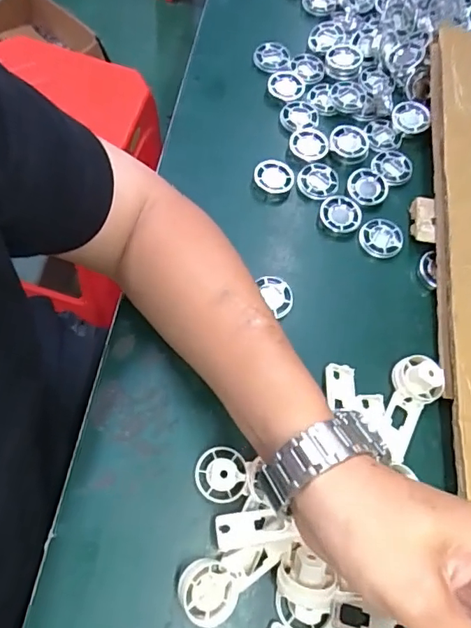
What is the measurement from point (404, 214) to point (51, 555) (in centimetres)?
43.0

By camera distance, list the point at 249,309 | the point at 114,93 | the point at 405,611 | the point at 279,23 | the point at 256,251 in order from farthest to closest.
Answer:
the point at 114,93
the point at 279,23
the point at 256,251
the point at 249,309
the point at 405,611

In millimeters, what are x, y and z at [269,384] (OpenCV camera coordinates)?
(18, 38, 282)

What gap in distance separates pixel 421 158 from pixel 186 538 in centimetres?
42.4

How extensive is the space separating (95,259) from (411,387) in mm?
277

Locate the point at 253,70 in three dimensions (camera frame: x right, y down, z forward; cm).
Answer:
(1.9, -27.1, 57.1)

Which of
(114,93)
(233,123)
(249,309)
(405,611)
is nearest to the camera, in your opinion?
(405,611)

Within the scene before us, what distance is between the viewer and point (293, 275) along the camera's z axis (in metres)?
0.480

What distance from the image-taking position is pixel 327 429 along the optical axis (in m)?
0.263

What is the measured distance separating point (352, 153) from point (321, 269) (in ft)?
0.435

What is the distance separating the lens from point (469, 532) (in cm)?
22.9

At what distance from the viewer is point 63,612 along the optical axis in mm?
350

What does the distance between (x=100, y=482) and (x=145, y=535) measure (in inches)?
2.02

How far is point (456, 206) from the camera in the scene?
47.9 cm

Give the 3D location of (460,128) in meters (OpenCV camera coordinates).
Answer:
(0.213, -0.179, 0.508)

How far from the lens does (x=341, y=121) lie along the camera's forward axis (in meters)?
0.543

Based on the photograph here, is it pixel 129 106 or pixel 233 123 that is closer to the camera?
pixel 233 123

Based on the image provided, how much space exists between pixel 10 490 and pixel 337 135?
17.36 inches

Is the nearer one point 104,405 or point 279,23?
point 104,405

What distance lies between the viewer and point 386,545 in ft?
0.737

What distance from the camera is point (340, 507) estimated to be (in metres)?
0.239

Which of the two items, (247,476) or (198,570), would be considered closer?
(198,570)

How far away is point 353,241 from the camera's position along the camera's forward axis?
49.7 cm
